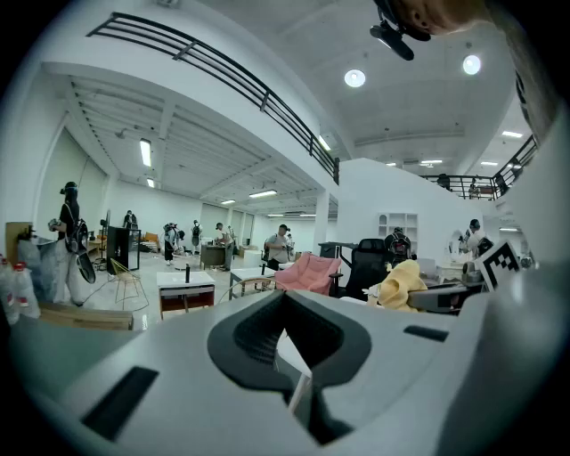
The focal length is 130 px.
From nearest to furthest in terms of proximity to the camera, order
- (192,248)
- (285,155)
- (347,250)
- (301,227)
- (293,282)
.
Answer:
(293,282), (285,155), (347,250), (192,248), (301,227)

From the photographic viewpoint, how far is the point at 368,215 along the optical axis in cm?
329.2

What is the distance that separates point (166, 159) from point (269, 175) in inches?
109.05

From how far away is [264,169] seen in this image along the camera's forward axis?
107.78 inches

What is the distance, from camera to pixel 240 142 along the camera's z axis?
2139mm

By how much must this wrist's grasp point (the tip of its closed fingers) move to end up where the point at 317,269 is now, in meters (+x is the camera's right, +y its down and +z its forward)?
(0.484, 0.602, 1.748)

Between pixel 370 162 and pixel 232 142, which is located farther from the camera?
pixel 370 162

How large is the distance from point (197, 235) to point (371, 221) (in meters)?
6.653

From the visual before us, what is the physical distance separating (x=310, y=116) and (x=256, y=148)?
2464 millimetres

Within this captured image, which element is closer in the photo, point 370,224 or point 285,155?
point 285,155

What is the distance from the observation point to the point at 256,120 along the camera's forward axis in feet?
5.207

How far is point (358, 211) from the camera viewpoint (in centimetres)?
350.3

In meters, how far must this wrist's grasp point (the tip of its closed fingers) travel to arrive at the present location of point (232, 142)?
2.725

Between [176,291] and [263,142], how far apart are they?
7.043 ft

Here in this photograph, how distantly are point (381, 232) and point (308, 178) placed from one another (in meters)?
2.273

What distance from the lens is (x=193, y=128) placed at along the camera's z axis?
166.9 centimetres

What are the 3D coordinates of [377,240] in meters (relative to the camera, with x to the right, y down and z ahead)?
(1.145, 0.201, 1.438)

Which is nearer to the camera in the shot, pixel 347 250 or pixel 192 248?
pixel 347 250

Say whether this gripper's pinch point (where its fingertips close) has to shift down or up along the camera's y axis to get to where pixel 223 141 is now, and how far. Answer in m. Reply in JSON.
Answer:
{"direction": "up", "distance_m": 1.569}

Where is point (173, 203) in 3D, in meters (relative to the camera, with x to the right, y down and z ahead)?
(-4.763, -0.908, 4.782)

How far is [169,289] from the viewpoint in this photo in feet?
3.219

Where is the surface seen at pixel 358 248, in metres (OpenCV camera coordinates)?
(0.970, 0.306, 1.589)

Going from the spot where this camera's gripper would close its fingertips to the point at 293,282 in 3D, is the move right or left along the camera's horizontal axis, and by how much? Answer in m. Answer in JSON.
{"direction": "right", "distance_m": 0.129}

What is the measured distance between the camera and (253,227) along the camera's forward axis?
686.8 cm

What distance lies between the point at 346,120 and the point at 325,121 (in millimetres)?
1409

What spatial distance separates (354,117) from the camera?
4.067m

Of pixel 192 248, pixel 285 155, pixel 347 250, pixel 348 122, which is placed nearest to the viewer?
pixel 285 155
